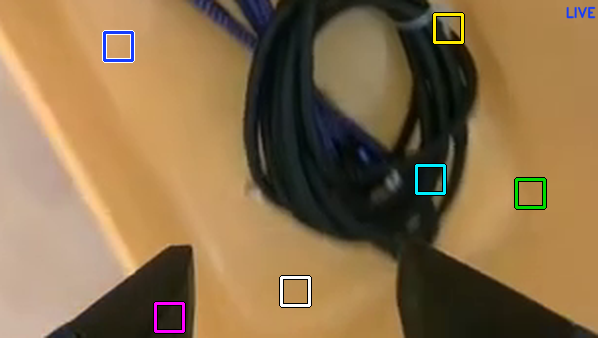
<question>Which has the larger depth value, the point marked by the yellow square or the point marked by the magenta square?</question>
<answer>point marked by the yellow square</answer>
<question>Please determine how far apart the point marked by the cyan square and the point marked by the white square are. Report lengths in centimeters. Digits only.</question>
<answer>6.3</answer>
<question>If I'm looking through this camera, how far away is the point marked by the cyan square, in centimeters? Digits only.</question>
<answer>21.6</answer>
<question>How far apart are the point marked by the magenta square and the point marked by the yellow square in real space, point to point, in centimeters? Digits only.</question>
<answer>15.8</answer>
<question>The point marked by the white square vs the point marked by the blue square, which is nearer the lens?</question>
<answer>point marked by the blue square</answer>
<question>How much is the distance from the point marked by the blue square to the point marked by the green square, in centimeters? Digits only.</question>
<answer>14.9</answer>
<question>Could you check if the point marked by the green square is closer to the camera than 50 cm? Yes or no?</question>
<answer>Yes</answer>
